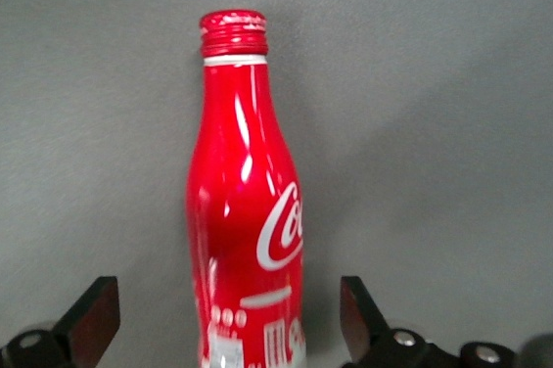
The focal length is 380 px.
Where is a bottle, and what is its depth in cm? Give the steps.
Location: (227, 308)
Edges: (186, 201), (300, 197)
Size in the image = √((300 - 186)² + (201 - 197)²) = 114 px
True size ≈ 4.7 cm
Distance from the camera = focal length × true size / size in the image = 380 × 4.7 / 114 = 15.7 cm
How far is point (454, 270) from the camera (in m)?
0.20
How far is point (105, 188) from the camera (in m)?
0.19
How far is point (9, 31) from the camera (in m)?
0.18
